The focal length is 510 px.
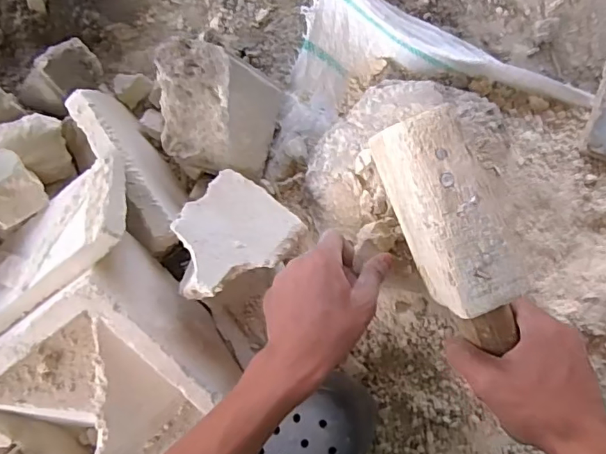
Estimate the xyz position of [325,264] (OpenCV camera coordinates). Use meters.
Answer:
(0.017, 0.029, 0.393)

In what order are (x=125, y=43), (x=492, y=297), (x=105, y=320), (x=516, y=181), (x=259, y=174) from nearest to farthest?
1. (x=492, y=297)
2. (x=105, y=320)
3. (x=516, y=181)
4. (x=259, y=174)
5. (x=125, y=43)

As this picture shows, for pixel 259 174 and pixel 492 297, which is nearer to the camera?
pixel 492 297

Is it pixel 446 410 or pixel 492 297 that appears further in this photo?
pixel 446 410

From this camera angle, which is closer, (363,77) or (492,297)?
(492,297)

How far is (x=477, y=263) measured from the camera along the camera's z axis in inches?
12.94

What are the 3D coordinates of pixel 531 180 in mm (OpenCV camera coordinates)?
(210, -43, 466)

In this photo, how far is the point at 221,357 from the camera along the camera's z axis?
0.491 meters

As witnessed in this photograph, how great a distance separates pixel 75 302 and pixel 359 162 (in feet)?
0.888

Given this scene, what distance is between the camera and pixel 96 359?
1.436 feet

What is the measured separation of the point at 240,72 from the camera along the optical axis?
1.544 feet

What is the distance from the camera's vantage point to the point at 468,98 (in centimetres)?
47.1

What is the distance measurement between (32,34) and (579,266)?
633 mm

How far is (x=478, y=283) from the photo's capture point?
1.080 ft

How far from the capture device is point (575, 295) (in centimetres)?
44.8

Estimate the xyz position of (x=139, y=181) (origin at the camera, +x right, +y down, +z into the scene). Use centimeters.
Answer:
(-15.3, -4.3, 47.7)

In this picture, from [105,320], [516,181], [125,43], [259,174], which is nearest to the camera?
[105,320]

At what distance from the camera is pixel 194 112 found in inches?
18.59

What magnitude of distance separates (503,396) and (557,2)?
0.400 m

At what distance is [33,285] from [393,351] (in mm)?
332

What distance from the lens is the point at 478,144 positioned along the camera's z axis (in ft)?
1.495

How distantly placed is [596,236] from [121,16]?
1.794 feet
